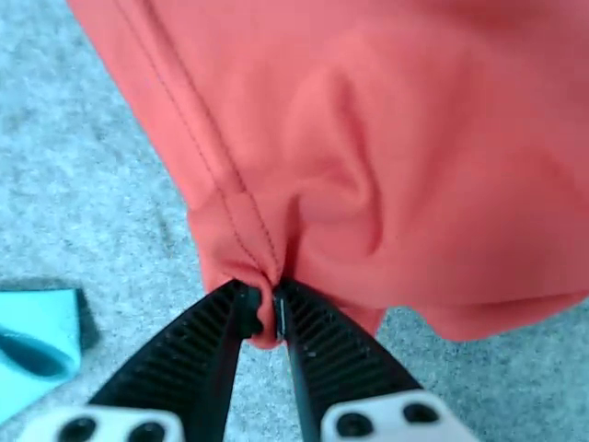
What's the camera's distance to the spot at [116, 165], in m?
approximately 0.14m
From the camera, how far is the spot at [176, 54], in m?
approximately 0.12m
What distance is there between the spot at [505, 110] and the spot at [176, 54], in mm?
approximately 99mm
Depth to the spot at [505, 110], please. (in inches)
approximately 5in
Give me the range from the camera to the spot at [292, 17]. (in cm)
approximately 12cm
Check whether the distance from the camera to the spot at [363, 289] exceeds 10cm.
yes
